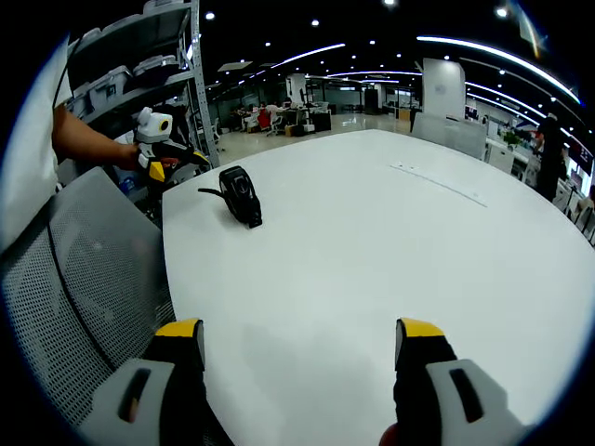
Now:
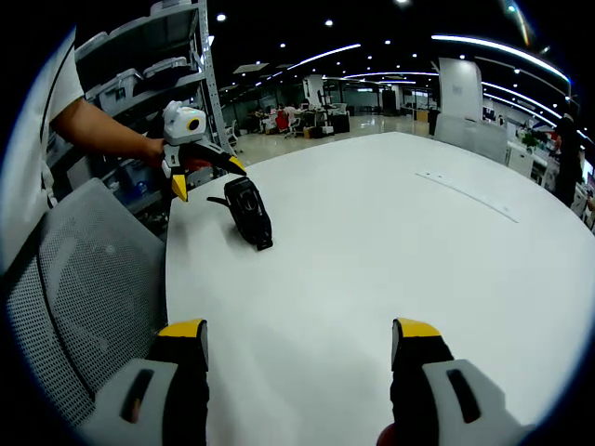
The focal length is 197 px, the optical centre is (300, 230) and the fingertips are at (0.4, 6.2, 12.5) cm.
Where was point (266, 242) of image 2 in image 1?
[257, 220]
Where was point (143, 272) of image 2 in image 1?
[144, 255]
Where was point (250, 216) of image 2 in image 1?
[243, 199]
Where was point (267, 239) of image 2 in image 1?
[257, 217]
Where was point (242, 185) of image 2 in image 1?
[235, 172]
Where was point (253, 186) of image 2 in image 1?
[245, 173]
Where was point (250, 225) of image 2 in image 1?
[243, 206]
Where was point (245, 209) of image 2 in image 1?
[239, 192]
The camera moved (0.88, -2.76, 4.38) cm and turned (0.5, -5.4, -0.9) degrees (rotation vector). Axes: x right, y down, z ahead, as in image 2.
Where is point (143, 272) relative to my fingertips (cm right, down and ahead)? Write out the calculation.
Same point in image 1: (144, 255)
Lens distortion: too large to triangulate
Estimated depth ≈ 22.9 cm
Right of the camera ≈ -24.4 cm
Down from the camera ≈ 6.6 cm
Offset = (right, down, depth) - fingertips = (-24.4, 6.6, 22.9) - (0.4, 6.2, 12.5) = (-24.8, 0.4, 10.4) cm
Between the fingers? no
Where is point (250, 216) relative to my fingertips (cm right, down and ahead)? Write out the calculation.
Same point in image 1: (243, 199)
Lens distortion: too large to triangulate
Estimated depth ≈ 26.4 cm
Right of the camera ≈ -6.9 cm
Down from the camera ≈ -1.8 cm
Offset = (right, down, depth) - fingertips = (-6.9, -1.8, 26.4) - (0.4, 6.2, 12.5) = (-7.3, -8.0, 13.9) cm
Between the fingers? no
